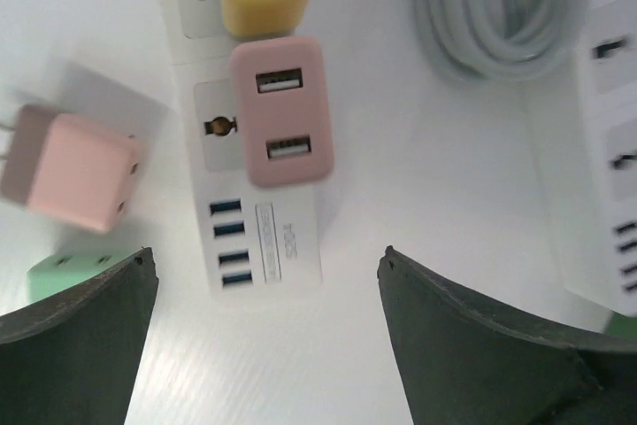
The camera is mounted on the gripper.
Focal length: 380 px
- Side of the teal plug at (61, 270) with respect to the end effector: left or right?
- left
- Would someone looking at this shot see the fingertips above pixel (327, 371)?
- yep
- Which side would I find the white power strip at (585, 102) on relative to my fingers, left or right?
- right
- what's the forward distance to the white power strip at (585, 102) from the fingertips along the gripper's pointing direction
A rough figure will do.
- 2 inches
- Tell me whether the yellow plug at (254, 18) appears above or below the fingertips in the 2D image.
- above
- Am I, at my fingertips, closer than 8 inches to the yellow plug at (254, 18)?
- yep
